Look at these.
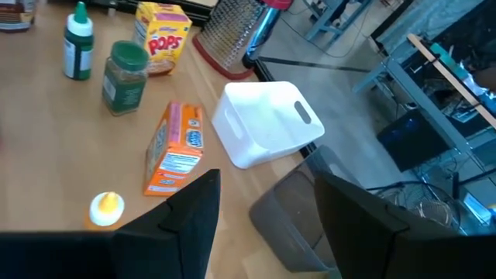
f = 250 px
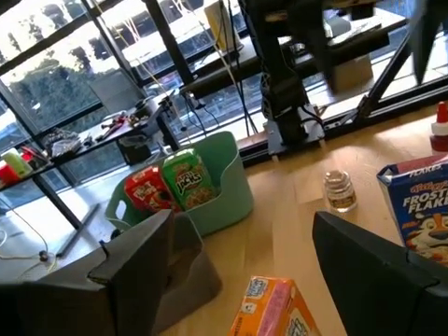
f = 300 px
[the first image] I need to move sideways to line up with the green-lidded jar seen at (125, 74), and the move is 17.0 centimeters to the left.
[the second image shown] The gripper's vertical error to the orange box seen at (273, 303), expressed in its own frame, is 12.9 centimeters down.
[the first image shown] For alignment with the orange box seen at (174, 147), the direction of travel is left.
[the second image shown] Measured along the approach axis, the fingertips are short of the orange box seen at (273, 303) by 9.6 centimeters.
